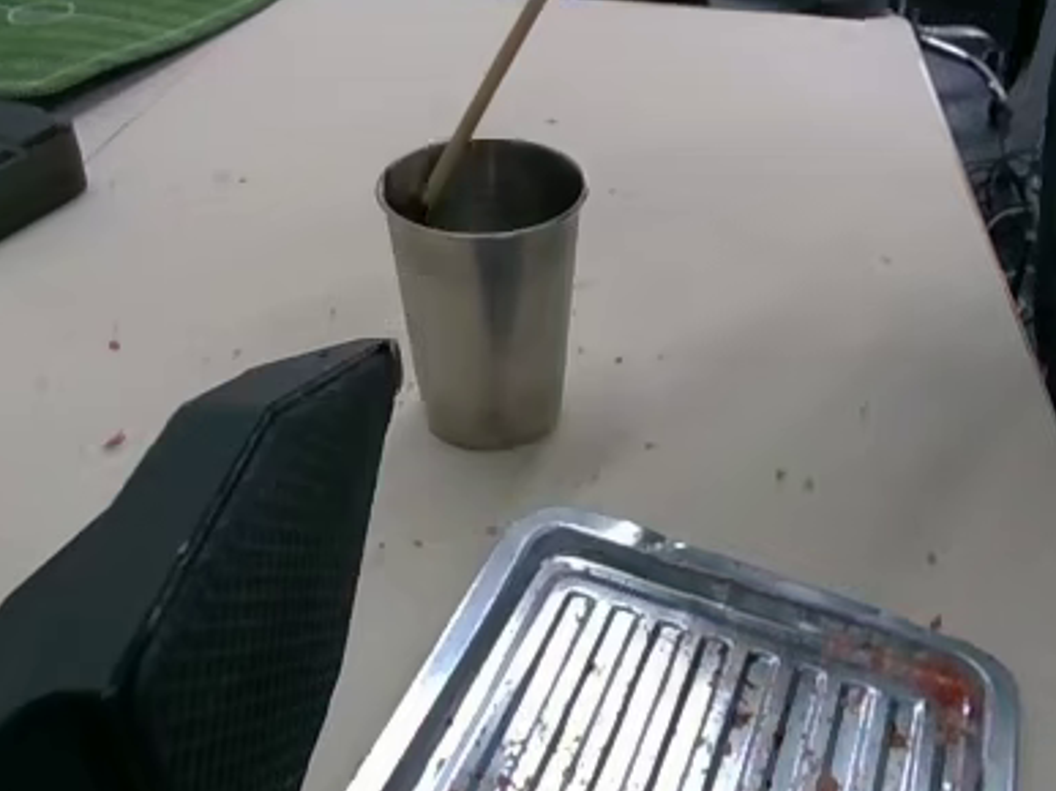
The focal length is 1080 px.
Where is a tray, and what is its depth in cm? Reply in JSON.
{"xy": [694, 756], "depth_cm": 24.4}
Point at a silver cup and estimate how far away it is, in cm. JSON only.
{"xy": [487, 274], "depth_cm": 30.2}
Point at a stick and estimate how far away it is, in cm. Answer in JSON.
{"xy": [451, 156], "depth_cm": 32.7}
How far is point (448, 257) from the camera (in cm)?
30.0
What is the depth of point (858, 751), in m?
0.248
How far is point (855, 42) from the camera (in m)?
0.710
